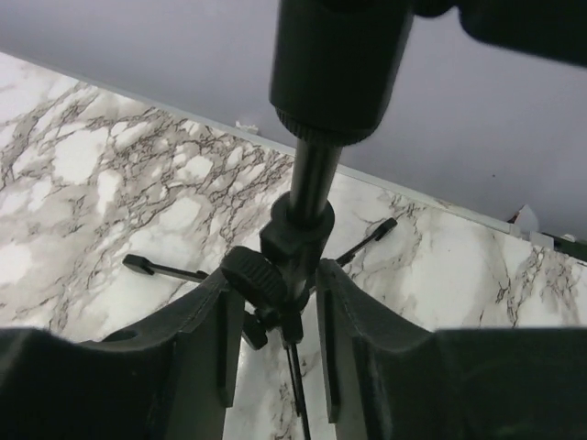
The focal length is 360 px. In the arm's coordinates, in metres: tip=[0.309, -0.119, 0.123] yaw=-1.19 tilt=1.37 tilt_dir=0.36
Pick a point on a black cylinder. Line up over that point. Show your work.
Black cylinder: at (338, 64)
Going straight down, the gripper lands at: (281, 269)
Offset right in the image ≈ 0.012 m
Offset up in the image ≈ 0.013 m
Image right, in the arm's axes = (cos(yaw), sin(yaw)) = (cos(-1.19), sin(-1.19)) = (0.372, -0.928)
Image up, in the arm's axes = (-sin(yaw), cos(yaw)) = (0.928, 0.372)
Move = offset right × image right + offset up × image up = 0.012 × (0.372, -0.928) + 0.013 × (0.928, 0.372) = (0.017, -0.006) m
Goal = tip + move = (0.309, -0.119) + (0.017, -0.006) = (0.326, -0.125) m
Length of the move = √(0.017² + (-0.006)²) = 0.018 m
Lined up before the move (within 0.02 m)? 0.018 < 0.02, so yes
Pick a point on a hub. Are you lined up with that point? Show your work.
Hub: at (275, 261)
Going straight down, the gripper lands at: (281, 269)
Offset right in the image ≈ -0.002 m
Offset up in the image ≈ -0.006 m (measured in the arm's xy plane; from this camera angle, the point appears above the landing spot)
Image right, in the arm's axes = (cos(yaw), sin(yaw)) = (cos(-1.19), sin(-1.19)) = (0.372, -0.928)
Image up, in the arm's axes = (-sin(yaw), cos(yaw)) = (0.928, 0.372)
Move = offset right × image right + offset up × image up = -0.002 × (0.372, -0.928) + (-0.006) × (0.928, 0.372) = (-0.006, 0.000) m
Goal = tip + move = (0.309, -0.119) + (-0.006, 0.000) = (0.303, -0.119) m
Length of the move = √((-0.006)² + 0.000²) = 0.006 m
Lined up (within 0.02 m)? 0.006 < 0.02, so yes
